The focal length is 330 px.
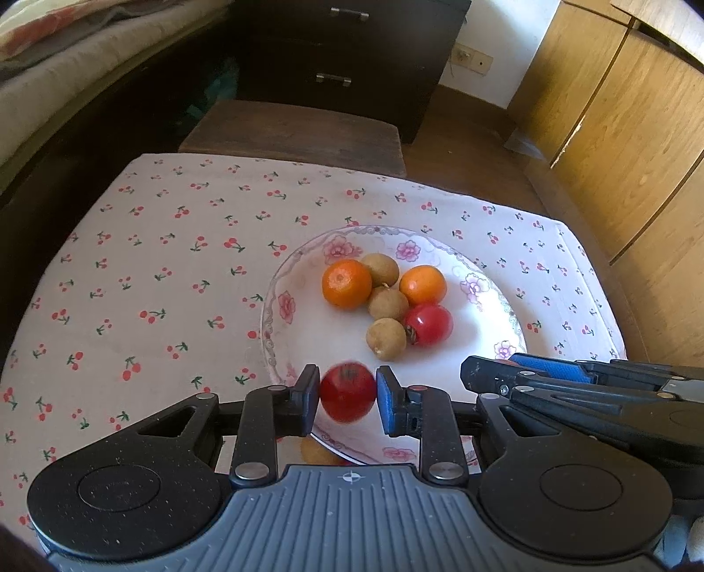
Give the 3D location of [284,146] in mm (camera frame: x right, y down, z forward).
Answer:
(-79, -178, 355)

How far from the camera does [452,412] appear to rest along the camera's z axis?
0.088 m

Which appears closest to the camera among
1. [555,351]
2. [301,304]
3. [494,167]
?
[301,304]

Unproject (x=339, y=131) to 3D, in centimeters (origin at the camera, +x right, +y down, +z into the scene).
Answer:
(-1.5, -22.2, 40.1)

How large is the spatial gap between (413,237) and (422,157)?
29.43 inches

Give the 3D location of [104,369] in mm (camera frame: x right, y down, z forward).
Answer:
(-162, 47, 168)

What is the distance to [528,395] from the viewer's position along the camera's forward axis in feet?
0.306

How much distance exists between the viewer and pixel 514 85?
102.0 cm

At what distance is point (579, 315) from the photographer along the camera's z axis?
0.297 metres

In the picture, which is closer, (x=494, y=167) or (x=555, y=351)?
(x=555, y=351)

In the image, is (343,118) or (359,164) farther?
(343,118)

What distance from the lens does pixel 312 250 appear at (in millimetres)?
230

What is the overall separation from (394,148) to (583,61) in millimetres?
906

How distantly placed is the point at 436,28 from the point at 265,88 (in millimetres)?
479

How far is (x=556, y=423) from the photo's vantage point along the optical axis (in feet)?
0.247

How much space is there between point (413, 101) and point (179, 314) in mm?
857

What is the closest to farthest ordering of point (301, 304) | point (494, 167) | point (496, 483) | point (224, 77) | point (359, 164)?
1. point (496, 483)
2. point (301, 304)
3. point (359, 164)
4. point (224, 77)
5. point (494, 167)

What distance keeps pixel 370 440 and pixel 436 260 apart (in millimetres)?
154

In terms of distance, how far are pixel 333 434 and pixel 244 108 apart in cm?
43.7

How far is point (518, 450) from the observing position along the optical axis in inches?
2.42

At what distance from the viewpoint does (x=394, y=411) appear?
10.3 cm

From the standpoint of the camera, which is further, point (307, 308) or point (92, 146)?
point (92, 146)

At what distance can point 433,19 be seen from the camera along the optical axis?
57.7 cm
